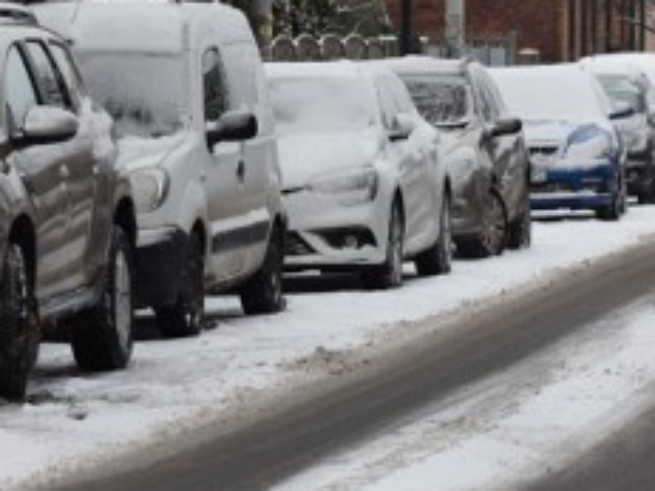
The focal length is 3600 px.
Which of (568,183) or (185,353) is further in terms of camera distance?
(568,183)

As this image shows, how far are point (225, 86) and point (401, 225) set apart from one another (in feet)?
14.6

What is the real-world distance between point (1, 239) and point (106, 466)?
90.5 inches

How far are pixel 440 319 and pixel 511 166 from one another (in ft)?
27.6

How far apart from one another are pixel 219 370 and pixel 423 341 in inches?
95.9

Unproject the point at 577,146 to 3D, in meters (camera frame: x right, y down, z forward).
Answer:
(2.56, -1.02, 36.81)

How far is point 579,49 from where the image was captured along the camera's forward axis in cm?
7695

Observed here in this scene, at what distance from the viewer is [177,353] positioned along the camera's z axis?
19604 mm

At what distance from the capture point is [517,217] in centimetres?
3156

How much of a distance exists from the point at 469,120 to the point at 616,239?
383 cm

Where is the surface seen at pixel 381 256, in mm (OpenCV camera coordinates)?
(379, 80, 25346)

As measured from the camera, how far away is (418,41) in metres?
59.7

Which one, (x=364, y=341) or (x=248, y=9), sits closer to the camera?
(x=364, y=341)

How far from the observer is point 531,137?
36.9 m

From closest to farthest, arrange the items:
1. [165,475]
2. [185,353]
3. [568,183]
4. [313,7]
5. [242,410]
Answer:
1. [165,475]
2. [242,410]
3. [185,353]
4. [568,183]
5. [313,7]

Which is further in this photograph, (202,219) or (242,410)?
(202,219)

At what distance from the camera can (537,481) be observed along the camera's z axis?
1326 centimetres

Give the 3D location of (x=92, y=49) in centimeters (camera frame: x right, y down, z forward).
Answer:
(-137, -114, 2099)

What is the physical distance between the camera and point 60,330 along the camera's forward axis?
1881cm

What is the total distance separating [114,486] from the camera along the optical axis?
43.3ft

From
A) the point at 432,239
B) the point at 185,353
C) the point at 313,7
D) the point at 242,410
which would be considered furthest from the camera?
the point at 313,7

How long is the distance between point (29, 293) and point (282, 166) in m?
8.90

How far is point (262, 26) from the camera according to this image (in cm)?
4014
